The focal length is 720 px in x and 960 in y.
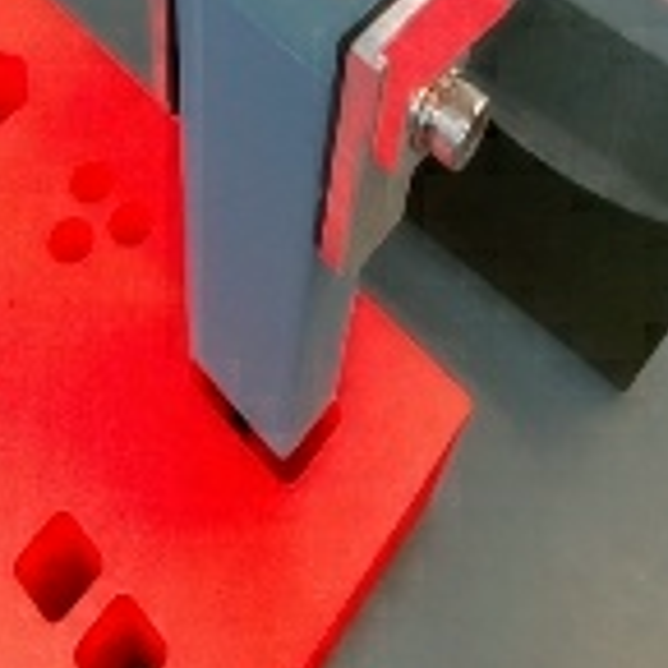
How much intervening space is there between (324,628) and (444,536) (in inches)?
3.17

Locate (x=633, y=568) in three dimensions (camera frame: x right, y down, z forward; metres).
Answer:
(0.101, 0.060, 0.265)

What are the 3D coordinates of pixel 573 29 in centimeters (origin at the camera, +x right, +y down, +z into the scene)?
(10.8, -10.4, 34.2)

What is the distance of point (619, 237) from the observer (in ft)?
0.862

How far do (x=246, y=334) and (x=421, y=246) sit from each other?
163 millimetres

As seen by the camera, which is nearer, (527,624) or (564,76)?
(527,624)

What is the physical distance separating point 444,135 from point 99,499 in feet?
0.424

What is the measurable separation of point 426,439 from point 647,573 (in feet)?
0.330

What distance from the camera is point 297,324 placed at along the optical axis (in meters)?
0.149

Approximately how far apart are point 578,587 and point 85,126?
0.209m

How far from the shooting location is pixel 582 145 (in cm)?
34.8

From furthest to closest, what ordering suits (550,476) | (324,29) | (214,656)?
(550,476), (214,656), (324,29)

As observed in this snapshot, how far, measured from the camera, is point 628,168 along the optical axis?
0.343 m

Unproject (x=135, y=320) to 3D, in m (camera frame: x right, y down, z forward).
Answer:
(-0.061, -0.003, 0.218)

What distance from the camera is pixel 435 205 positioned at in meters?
0.306

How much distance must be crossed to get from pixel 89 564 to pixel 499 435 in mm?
154

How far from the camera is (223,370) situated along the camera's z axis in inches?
7.09

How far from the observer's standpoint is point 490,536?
0.262m

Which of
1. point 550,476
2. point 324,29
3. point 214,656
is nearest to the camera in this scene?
point 324,29

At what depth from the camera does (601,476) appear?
0.280 metres

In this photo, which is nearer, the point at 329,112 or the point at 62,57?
the point at 329,112

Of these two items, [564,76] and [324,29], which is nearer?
[324,29]

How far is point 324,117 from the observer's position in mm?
115
